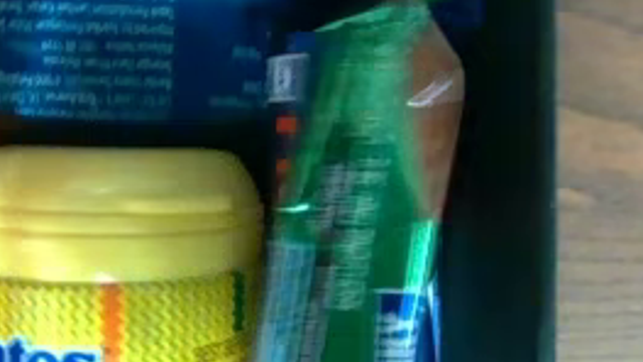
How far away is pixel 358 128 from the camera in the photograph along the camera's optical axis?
133mm

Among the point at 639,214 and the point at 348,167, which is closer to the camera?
the point at 348,167

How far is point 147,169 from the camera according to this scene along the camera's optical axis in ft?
0.433

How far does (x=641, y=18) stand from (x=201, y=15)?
0.436ft

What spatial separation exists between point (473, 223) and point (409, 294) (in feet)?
0.053

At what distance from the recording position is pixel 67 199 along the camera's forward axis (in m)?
0.125

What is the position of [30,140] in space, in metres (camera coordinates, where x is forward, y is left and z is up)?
(0.141, 0.053, 0.007)

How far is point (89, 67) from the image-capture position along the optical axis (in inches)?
5.45

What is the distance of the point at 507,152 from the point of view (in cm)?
12.7

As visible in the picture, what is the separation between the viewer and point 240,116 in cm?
15.0

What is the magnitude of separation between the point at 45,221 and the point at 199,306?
0.029 meters

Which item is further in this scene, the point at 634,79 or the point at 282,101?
the point at 634,79

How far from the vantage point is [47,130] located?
141 millimetres

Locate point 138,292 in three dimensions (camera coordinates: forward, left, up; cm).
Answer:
(12.8, 3.0, -1.8)

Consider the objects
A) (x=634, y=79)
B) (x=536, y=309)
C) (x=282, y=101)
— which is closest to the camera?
(x=536, y=309)

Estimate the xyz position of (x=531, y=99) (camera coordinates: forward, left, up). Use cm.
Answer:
(12.2, -3.1, 1.2)

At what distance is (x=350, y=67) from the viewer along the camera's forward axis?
133 mm

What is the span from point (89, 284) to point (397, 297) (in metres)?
0.050

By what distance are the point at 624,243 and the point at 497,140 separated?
11.1cm

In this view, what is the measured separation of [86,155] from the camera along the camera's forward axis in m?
0.131

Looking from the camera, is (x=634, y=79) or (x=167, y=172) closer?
(x=167, y=172)

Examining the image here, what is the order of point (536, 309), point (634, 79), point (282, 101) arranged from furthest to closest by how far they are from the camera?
point (634, 79) → point (282, 101) → point (536, 309)

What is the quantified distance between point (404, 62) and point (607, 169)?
11.2 cm
